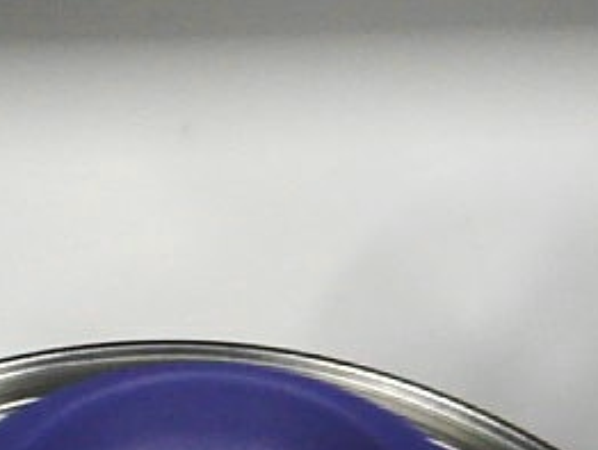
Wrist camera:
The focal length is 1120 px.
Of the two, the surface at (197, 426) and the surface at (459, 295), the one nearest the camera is the surface at (197, 426).
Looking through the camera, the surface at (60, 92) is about 13.8 inches away.
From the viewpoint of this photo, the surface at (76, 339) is 15.5 inches away.
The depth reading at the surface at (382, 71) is 14.9 inches.
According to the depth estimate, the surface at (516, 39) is 15.2 inches from the camera.
